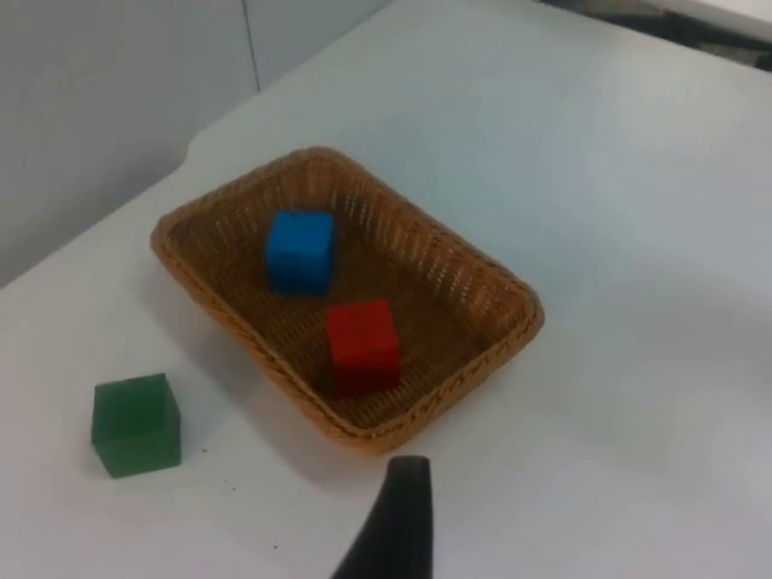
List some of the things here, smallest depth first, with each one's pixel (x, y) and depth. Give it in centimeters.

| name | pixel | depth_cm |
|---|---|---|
| green cube | [136, 422] | 50.7 |
| red cube | [363, 339] | 53.7 |
| blue cube | [299, 257] | 60.1 |
| brown wicker basket | [460, 314] | 61.5 |

